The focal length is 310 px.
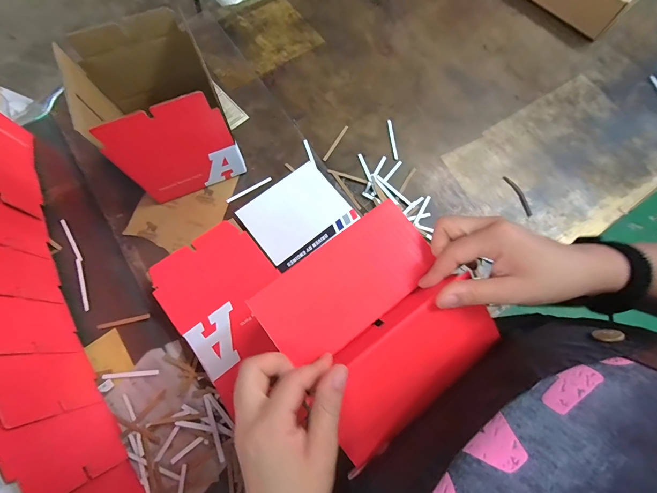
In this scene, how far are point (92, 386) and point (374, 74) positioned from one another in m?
0.776

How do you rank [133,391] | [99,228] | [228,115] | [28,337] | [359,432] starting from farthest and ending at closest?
[228,115]
[99,228]
[133,391]
[28,337]
[359,432]

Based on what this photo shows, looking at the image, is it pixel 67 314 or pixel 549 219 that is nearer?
pixel 67 314

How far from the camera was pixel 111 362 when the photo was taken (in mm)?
495

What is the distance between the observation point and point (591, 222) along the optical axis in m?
0.573

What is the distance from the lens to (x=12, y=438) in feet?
1.083

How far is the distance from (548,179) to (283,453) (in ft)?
2.154

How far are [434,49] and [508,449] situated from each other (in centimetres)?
78.6

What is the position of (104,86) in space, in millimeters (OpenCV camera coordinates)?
(-368, -263, 509)

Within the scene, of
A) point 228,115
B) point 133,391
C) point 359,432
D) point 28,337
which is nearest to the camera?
point 359,432

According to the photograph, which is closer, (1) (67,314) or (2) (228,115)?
(1) (67,314)

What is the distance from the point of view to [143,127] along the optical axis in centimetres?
42.2

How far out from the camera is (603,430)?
0.484 feet

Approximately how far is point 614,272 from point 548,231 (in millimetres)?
382

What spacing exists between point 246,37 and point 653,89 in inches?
34.91

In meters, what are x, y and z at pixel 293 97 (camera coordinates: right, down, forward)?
(-0.073, -0.316, 0.658)

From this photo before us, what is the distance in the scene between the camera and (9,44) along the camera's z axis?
1618mm

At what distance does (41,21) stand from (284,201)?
218.9 centimetres

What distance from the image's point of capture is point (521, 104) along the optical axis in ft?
2.153

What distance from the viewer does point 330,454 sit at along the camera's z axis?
21.6 cm

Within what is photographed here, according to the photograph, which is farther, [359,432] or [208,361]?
[208,361]

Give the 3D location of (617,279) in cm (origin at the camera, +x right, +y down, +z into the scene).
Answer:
(22.4, 2.6, 24.0)

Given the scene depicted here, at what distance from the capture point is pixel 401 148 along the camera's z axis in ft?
2.048
